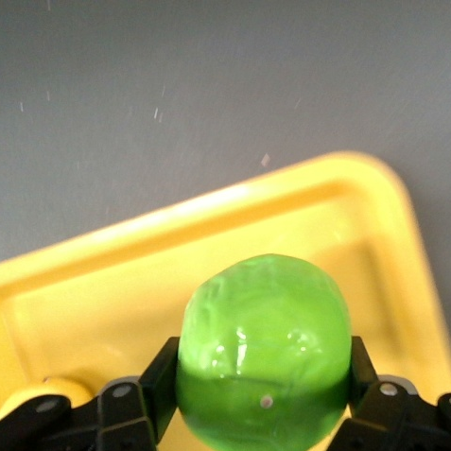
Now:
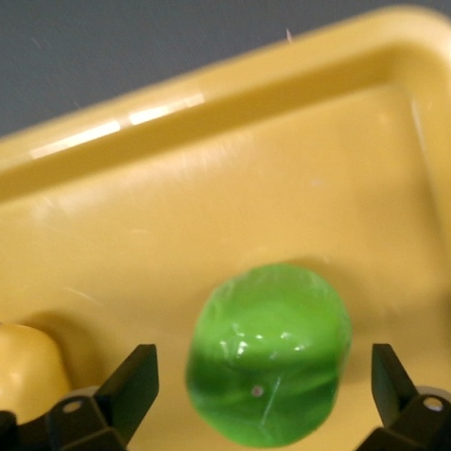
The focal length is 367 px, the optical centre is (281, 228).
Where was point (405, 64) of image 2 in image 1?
[351, 188]
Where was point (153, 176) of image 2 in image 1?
[163, 264]
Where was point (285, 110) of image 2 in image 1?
[263, 216]
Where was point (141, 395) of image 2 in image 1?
on the gripper
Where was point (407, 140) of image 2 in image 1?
[359, 240]
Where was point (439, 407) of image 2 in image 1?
on the gripper
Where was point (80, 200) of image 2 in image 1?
[108, 281]
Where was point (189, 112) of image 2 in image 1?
[187, 225]
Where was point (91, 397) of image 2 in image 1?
on the gripper
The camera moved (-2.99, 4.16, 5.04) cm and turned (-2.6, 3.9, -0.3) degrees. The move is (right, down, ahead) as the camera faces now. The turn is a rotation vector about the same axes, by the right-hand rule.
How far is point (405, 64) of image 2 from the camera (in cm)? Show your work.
In image 1: (351, 188)
Lens distortion: small
With the camera's turn undone = (351, 188) rotated by (2.6, -3.9, 0.3) degrees = (326, 172)
Parallax in y = 172 - 64 = 108 px
Pixels from centre = 172 - 228 = -56 px
Depth = (focal length * move down - pixels from centre * move ahead) / parallax = (367 * 4.16 - (-56) * 5.04) / 108 = (1526.72 - (-282.24)) / 108 = 1808.96 / 108 = 16.7 cm
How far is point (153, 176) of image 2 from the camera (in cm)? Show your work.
In image 1: (163, 264)
Lens distortion: small
With the camera's turn undone = (163, 264) rotated by (2.6, -3.9, 0.3) degrees = (135, 247)
Parallax in y = 247 - 176 = 71 px
Pixels from centre = 247 - 228 = 19 px
Depth = (focal length * move down - pixels from centre * move ahead) / parallax = (367 * 4.16 - 19 * 5.04) / 71 = (1526.72 - 95.76) / 71 = 1430.96 / 71 = 20.2 cm
